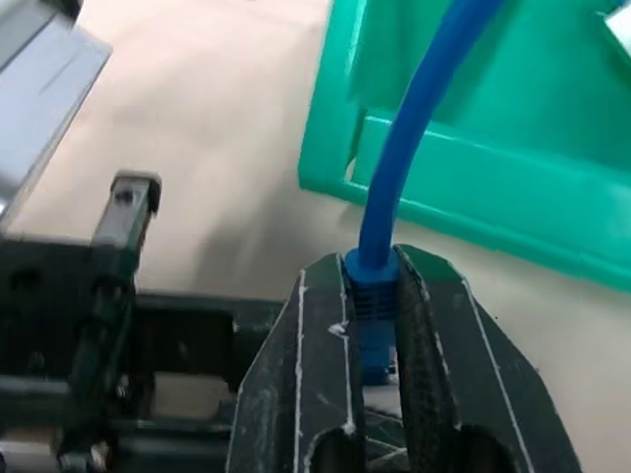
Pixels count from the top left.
The spot at pixel column 352, row 146 lies at roughly 5.3 inches from the camera.
In this image, the depth of the spot at pixel column 274, row 144 is roughly 7.9 inches.
In this photo, of the spot at pixel column 513, row 306 and the spot at pixel column 209, row 104, the one closer to the camera is the spot at pixel column 513, row 306.
The depth at the spot at pixel column 327, row 338 is 2.7 inches.
The depth at the spot at pixel column 513, row 223 is 5.0 inches.
